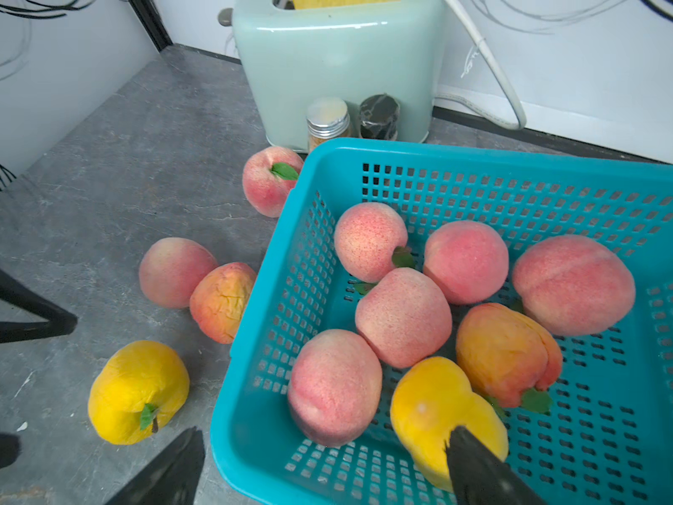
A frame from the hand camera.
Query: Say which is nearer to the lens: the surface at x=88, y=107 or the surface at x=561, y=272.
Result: When the surface at x=88, y=107 and the surface at x=561, y=272 are compared by distance to the camera, the closer is the surface at x=561, y=272.
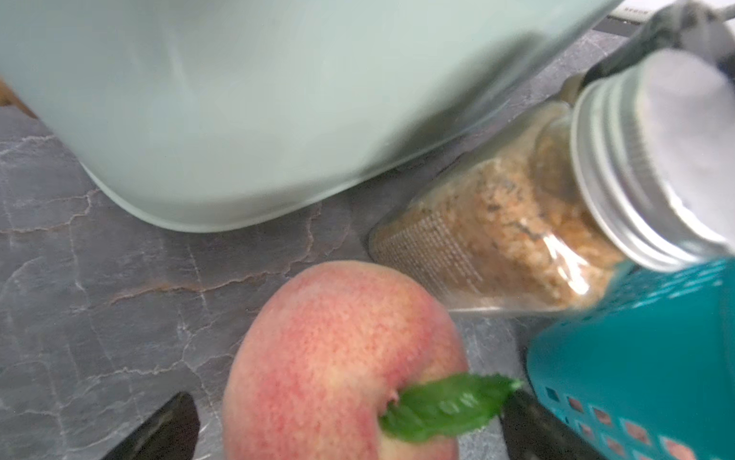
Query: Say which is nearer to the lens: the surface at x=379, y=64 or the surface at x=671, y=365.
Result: When the surface at x=379, y=64 and the surface at x=671, y=365 are compared by distance to the camera, the closer is the surface at x=379, y=64.
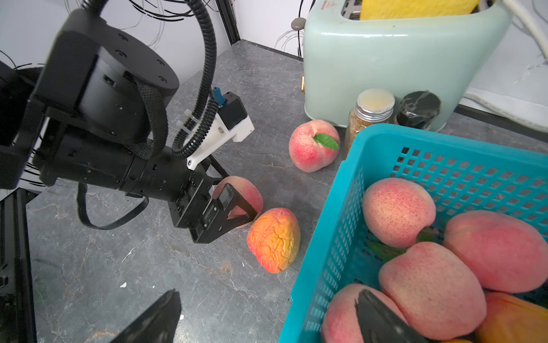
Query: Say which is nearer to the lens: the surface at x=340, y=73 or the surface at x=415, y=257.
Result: When the surface at x=340, y=73 and the surface at x=415, y=257 are compared by distance to the camera, the closer is the surface at x=415, y=257.
